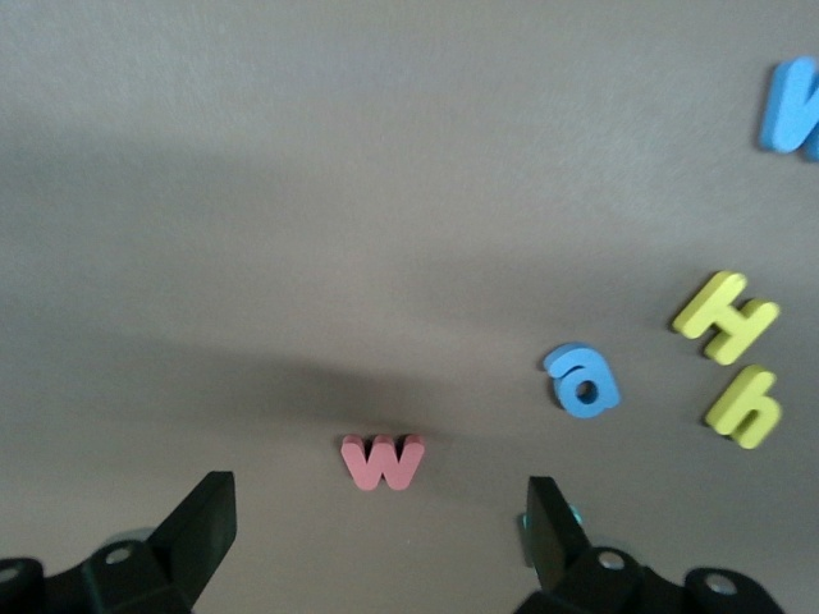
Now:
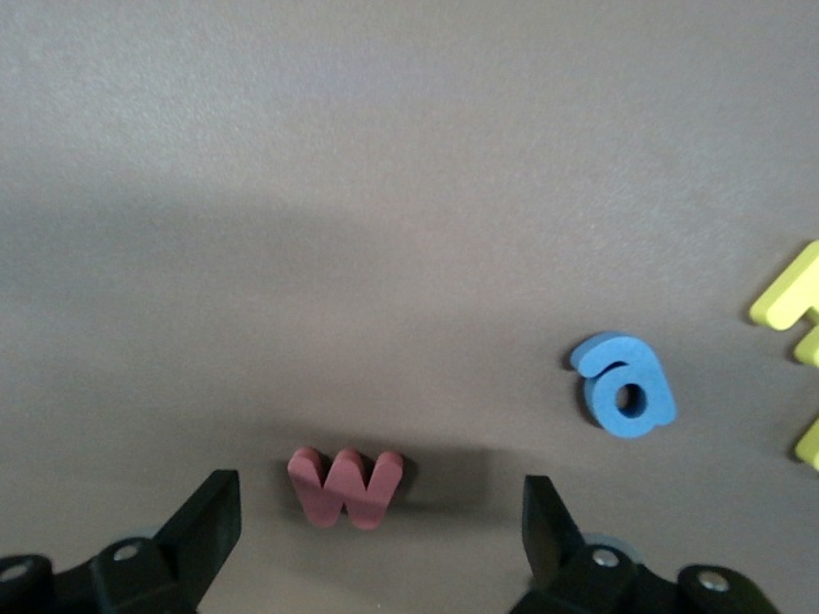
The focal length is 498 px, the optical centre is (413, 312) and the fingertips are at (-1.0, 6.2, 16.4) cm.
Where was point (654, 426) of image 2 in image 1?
[604, 409]
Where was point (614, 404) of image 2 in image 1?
[575, 395]
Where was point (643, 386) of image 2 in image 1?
[595, 382]
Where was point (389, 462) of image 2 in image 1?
[414, 443]
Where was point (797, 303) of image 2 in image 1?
[705, 320]
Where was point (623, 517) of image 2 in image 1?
[585, 471]
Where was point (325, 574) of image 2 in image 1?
[369, 521]
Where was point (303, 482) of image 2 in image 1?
[353, 460]
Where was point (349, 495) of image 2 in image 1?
[386, 467]
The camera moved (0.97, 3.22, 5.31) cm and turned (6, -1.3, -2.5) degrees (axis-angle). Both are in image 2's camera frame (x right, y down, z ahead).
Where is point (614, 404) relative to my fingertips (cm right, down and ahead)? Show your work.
In image 1: (575, 395)
Lens distortion: small
Without the rotation = (575, 395) rotated by (-6, 1.3, 2.5) degrees = (587, 458)
Disparity in y = 458 - 404 = 54 px
Pixels from centre = 458 - 312 = 146 px
Depth = (focal length * move down - pixels from centre * move ahead) / disparity = (498 * 3.22 - 146 * 5.31) / 54 = (1603.56 - 775.26) / 54 = 828.3 / 54 = 15.3 cm
Right of the camera = (x - centre x) * depth / focal length = (614 - 413) * 15.3 / 498 = 6.2 cm
Down from the camera = (y - centre y) * depth / focal length = (404 - 312) * 15.3 / 498 = 2.8 cm
Offset = (right, down, depth) - fingertips = (6.2, 2.8, 15.3) - (-1.0, 6.2, 16.4) = (7.2, -3.4, -1.1) cm
Would the fingertips close on that exact spot? no
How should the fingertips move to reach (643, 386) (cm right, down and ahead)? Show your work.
In image 1: (595, 382)
Lens distortion: small
Without the rotation = (595, 382) rotated by (-6, 1.3, 2.5) degrees = (608, 445)
Disparity in y = 445 - 386 = 59 px
Pixels from centre = 445 - 312 = 133 px
Depth = (focal length * move down - pixels from centre * move ahead) / disparity = (498 * 3.22 - 133 * 5.31) / 59 = (1603.56 - 706.23) / 59 = 897.33 / 59 = 15.2 cm
Right of the camera = (x - centre x) * depth / focal length = (643 - 413) * 15.2 / 498 = 7.0 cm
Down from the camera = (y - centre y) * depth / focal length = (386 - 312) * 15.2 / 498 = 2.3 cm
Offset = (right, down, depth) - fingertips = (7.0, 2.3, 15.2) - (-1.0, 6.2, 16.4) = (8.0, -3.9, -1.2) cm
Would the fingertips close on that exact spot? no
